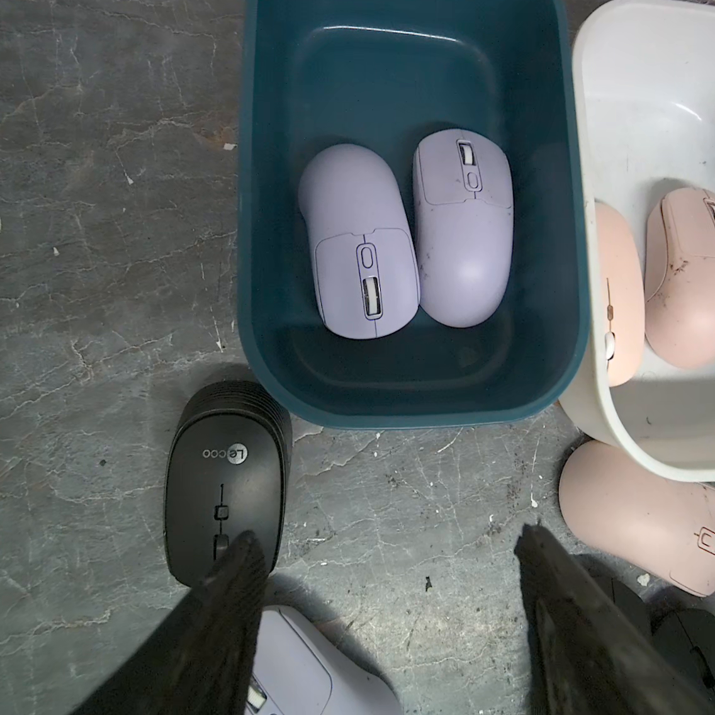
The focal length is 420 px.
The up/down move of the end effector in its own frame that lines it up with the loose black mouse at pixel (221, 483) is 0.071 metres down.
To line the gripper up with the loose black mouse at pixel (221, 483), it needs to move 0.084 metres left.
